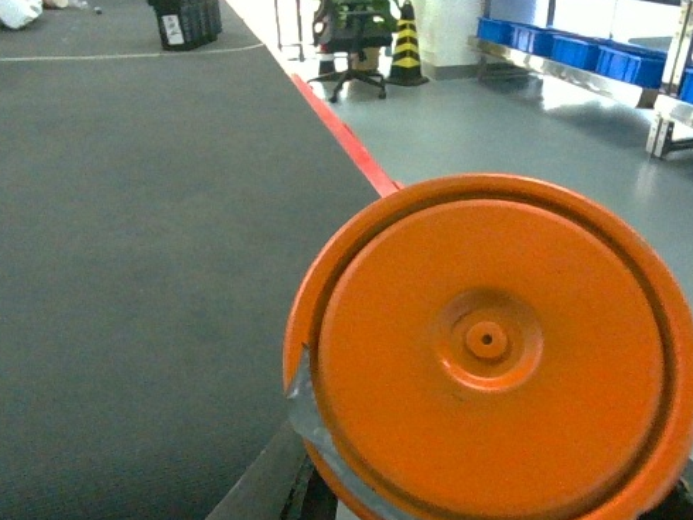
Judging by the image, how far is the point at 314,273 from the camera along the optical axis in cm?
7.0

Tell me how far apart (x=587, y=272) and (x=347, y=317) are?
2.9cm

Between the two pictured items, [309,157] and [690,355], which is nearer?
[690,355]

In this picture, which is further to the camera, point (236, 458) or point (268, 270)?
point (268, 270)

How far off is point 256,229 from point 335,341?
579 mm

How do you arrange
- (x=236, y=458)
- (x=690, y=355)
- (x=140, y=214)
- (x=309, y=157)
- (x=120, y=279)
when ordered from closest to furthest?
(x=690, y=355) < (x=236, y=458) < (x=120, y=279) < (x=140, y=214) < (x=309, y=157)

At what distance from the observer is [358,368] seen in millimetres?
67

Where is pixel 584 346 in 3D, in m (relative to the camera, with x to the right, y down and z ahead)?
(0.028, 0.010, 0.064)

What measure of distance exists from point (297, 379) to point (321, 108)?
1.022 metres

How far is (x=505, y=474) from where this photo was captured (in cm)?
6.4

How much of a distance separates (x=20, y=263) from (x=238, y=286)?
223mm

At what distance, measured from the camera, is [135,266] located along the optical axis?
0.572 metres

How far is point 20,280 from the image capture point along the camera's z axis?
554 mm

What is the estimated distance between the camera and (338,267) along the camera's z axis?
69 mm

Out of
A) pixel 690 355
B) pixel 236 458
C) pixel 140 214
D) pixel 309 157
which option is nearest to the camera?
pixel 690 355

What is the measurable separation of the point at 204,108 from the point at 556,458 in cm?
107.2

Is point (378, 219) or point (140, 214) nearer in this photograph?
point (378, 219)

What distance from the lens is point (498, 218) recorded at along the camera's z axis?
0.215 ft

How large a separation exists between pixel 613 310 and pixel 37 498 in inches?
15.01

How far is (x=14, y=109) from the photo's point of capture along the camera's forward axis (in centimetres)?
106.6

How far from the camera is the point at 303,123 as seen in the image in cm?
97.6

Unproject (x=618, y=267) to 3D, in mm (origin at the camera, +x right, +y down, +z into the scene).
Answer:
(32, 1, 63)

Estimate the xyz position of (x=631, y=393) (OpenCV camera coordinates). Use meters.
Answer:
(0.033, 0.016, 0.063)
